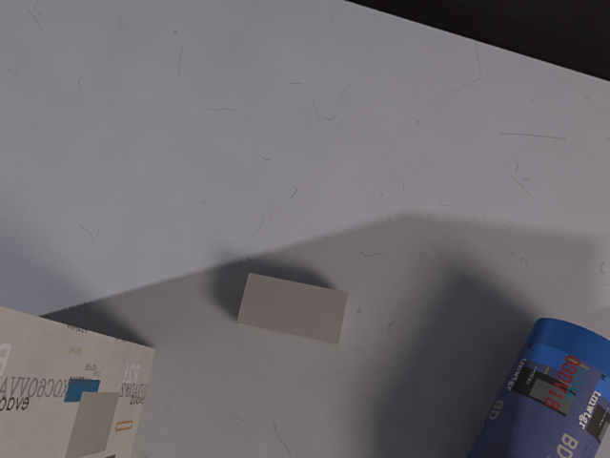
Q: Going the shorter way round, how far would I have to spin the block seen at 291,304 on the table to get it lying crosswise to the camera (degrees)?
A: 12°
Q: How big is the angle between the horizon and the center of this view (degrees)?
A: 72°
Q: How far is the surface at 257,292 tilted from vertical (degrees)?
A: 90°
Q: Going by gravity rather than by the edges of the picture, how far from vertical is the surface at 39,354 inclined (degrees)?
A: 0°
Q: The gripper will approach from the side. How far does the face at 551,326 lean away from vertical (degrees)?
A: 30°
